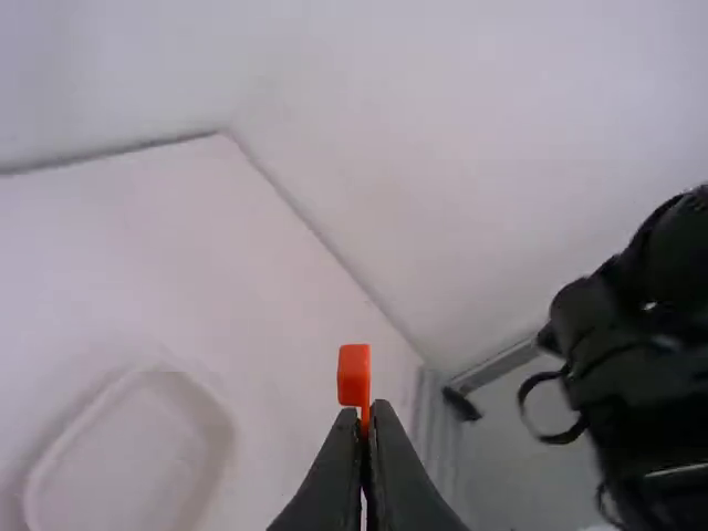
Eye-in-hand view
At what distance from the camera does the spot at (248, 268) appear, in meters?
0.723 meters
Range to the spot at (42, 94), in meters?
0.440 meters
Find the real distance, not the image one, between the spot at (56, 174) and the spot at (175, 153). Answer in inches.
9.5 inches
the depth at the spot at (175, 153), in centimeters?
74.9 centimeters
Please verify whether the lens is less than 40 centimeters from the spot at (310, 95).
no
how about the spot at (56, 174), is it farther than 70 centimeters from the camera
no
